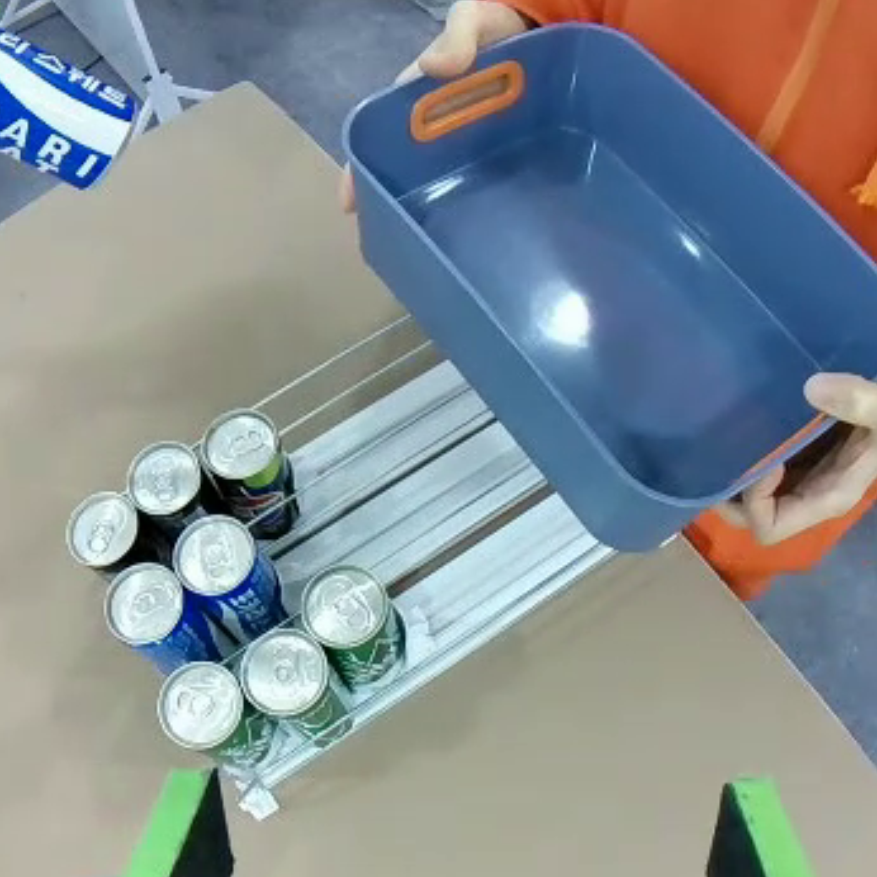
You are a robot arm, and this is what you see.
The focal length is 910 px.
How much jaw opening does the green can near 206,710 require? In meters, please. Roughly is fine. 0.05 m
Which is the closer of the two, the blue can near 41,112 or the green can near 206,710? the blue can
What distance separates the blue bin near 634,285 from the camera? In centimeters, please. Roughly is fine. 53 cm
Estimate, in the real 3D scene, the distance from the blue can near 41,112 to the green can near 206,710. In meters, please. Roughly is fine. 0.34 m
